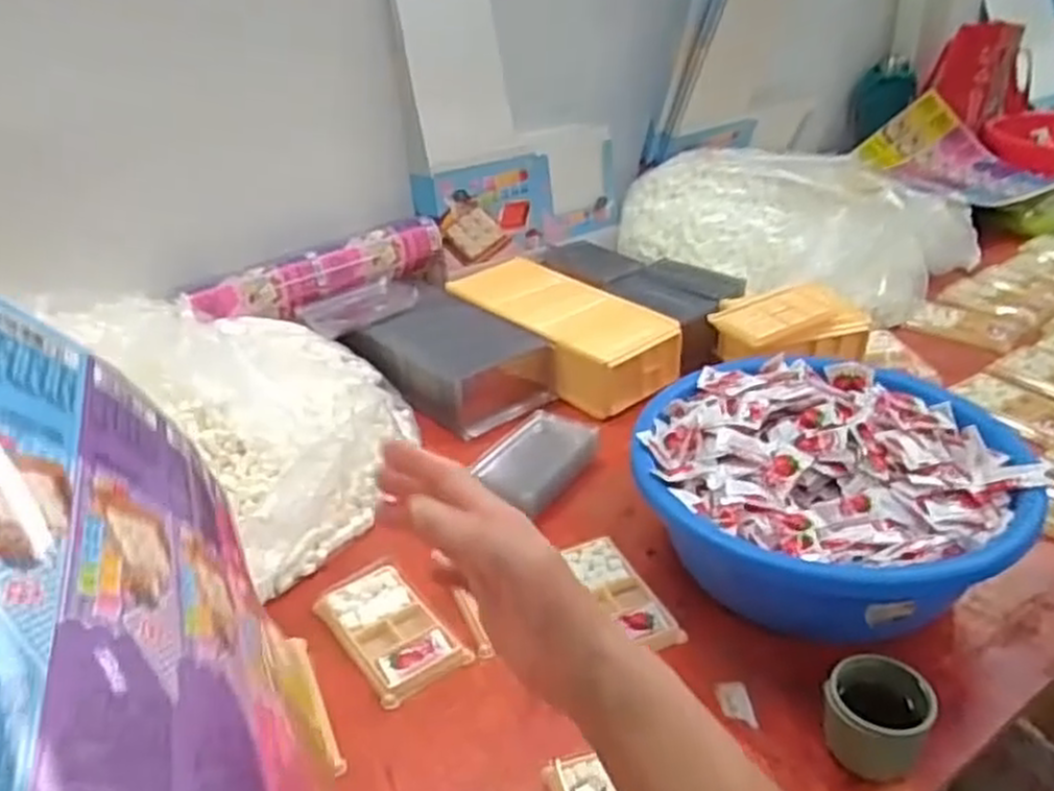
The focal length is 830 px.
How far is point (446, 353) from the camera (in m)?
0.990
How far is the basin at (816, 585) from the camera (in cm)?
73.4
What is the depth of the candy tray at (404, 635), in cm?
70.3
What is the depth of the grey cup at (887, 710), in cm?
57.8
